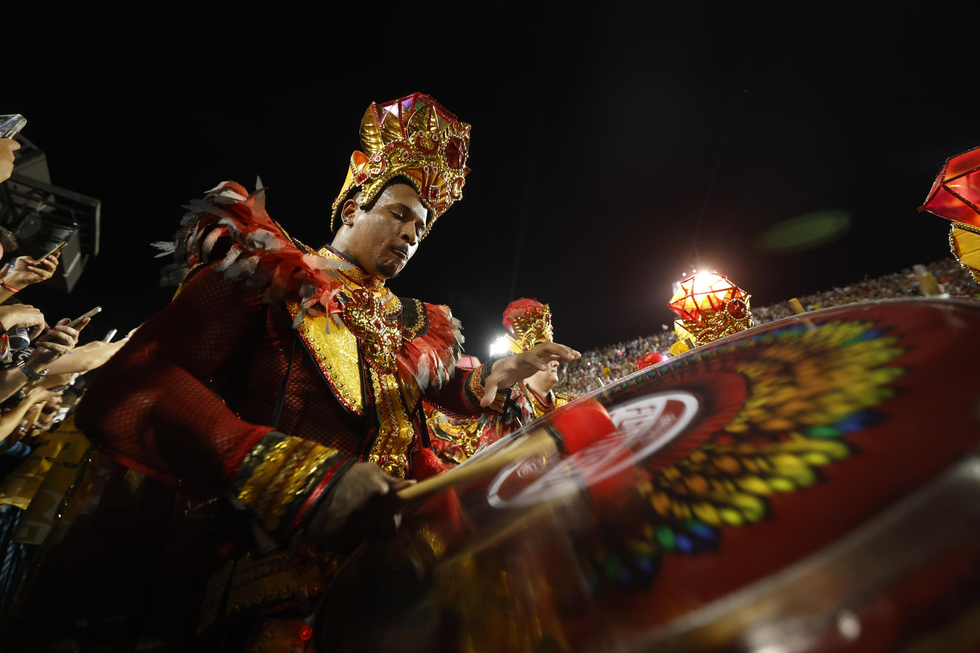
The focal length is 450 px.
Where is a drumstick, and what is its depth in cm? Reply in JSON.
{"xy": [538, 440], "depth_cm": 48.9}
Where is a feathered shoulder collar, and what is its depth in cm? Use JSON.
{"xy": [298, 274], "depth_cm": 67.4}
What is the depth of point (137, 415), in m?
0.444
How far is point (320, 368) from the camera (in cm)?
64.5
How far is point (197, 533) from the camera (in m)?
0.660
